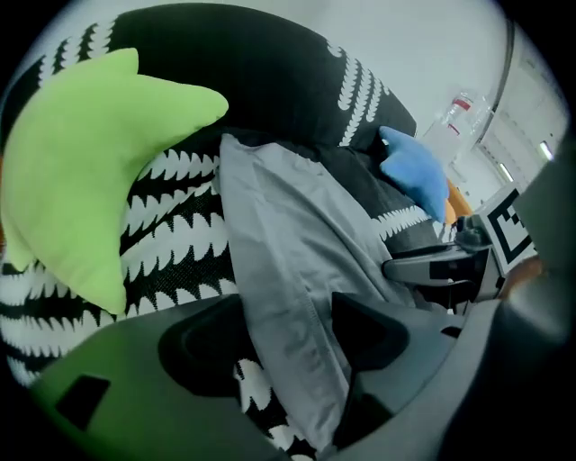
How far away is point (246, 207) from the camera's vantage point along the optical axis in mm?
110

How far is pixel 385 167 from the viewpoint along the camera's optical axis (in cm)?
31.2

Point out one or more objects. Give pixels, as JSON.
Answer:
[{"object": "shorts", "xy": [279, 242]}]

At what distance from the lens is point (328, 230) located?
0.435ft

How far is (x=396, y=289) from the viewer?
0.513 feet

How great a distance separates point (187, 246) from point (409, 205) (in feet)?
1.516

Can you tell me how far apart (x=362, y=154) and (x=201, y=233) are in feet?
1.708

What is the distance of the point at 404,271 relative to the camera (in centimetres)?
12.5

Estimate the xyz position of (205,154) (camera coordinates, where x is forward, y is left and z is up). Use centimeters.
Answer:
(17.8, 12.6, 11.5)

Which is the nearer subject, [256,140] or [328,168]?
[256,140]

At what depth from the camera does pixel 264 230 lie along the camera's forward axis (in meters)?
0.109

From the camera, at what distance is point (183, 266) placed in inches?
3.67

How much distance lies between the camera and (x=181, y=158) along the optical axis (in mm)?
149

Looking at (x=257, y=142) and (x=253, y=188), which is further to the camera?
(x=257, y=142)

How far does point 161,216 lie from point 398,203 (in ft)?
1.466

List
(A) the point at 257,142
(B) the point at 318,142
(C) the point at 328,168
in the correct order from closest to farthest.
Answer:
(A) the point at 257,142 < (C) the point at 328,168 < (B) the point at 318,142

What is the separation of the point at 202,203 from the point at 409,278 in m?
0.242

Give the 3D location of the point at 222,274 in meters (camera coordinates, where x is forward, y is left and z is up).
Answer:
(0.104, 0.053, -0.039)
